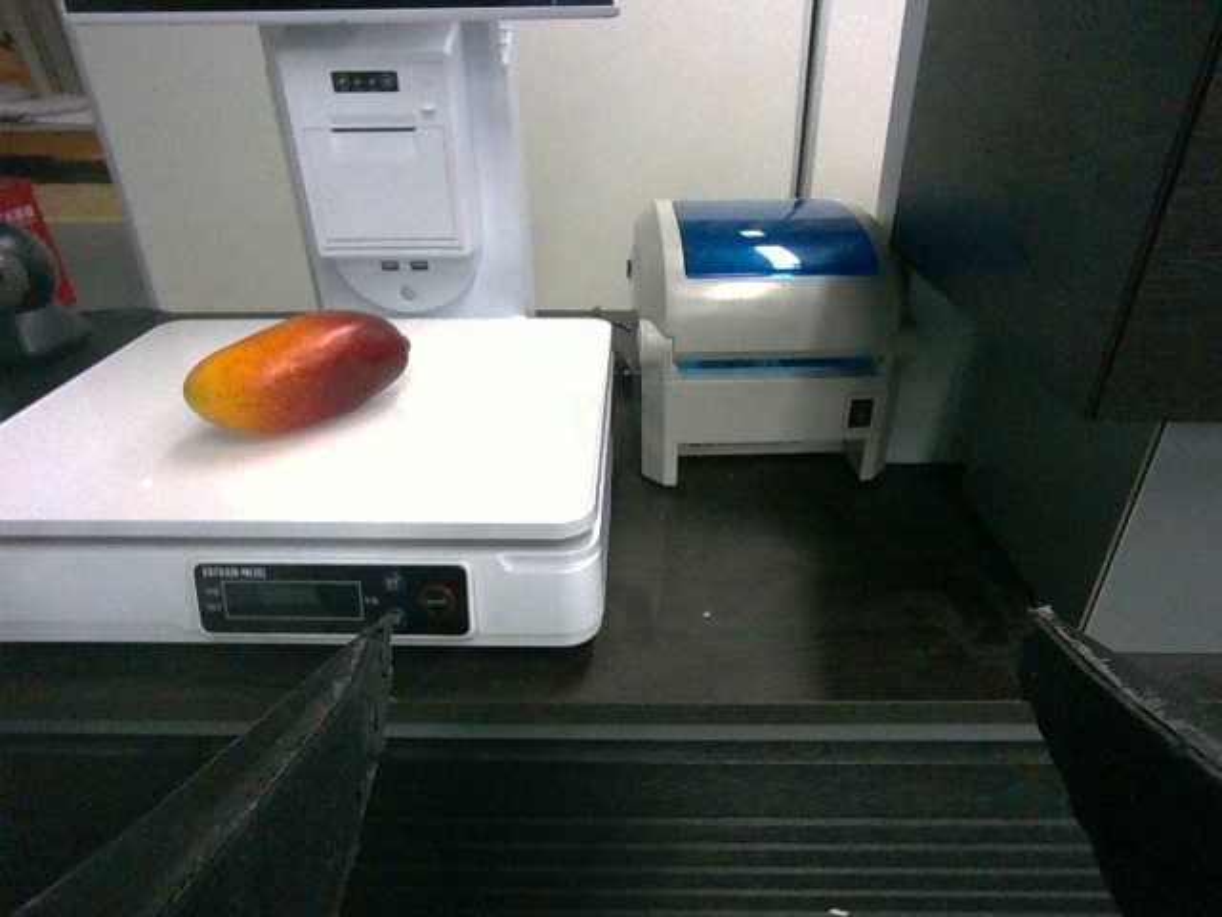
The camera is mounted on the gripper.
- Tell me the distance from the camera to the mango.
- Roughly 40.4 cm.
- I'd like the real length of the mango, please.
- Best guess, 11.5 cm.
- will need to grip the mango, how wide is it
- 5.8 cm wide.
